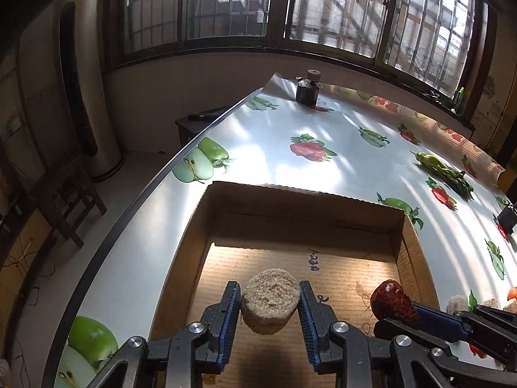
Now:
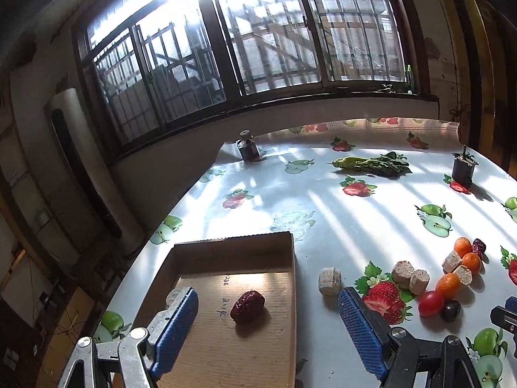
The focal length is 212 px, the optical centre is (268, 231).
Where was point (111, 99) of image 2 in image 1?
[132, 2]
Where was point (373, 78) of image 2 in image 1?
[424, 80]
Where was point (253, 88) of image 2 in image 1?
[301, 35]
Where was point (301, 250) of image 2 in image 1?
hidden
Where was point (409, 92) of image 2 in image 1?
[453, 110]
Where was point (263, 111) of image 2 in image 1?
[304, 60]
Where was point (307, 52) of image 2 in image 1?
[372, 27]
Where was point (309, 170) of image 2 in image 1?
[389, 149]
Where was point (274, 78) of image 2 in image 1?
[326, 35]
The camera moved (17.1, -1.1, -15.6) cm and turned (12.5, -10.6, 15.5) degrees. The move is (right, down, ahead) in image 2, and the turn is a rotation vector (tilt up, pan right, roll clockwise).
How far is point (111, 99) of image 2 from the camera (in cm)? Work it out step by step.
Same point in image 1: (132, 2)
Lens distortion: too large to triangulate
Estimated depth ~ 124.8 cm
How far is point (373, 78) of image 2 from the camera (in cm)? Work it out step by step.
Same point in image 1: (424, 80)
Lens distortion: too large to triangulate
Estimated depth ~ 98.5 cm
